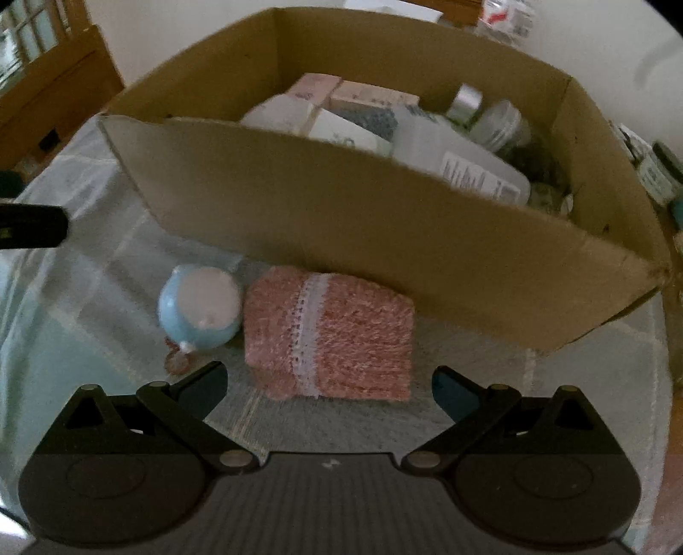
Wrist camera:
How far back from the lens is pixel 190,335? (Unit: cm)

14.0 cm

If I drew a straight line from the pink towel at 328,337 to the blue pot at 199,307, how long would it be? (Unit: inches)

2.4 in

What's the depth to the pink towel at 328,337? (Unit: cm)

14.1 cm

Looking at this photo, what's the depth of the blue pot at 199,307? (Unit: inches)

5.4 in

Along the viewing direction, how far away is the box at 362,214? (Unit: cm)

11.9 cm

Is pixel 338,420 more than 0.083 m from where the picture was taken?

yes

